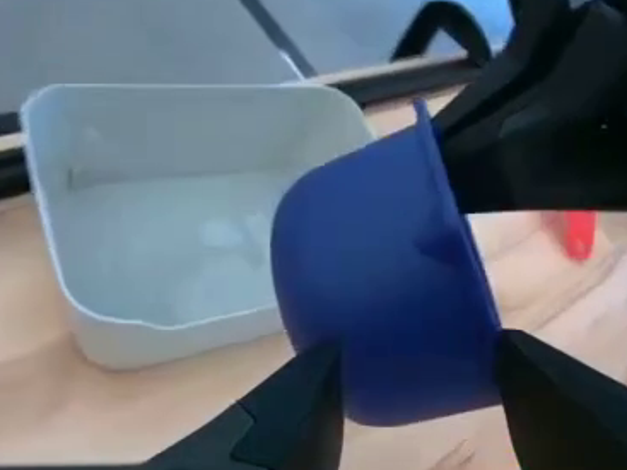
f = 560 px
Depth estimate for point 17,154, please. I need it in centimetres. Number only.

37.4

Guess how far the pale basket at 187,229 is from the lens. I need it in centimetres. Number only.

39.6

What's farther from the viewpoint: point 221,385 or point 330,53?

point 330,53

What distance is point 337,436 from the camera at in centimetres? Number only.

9.0

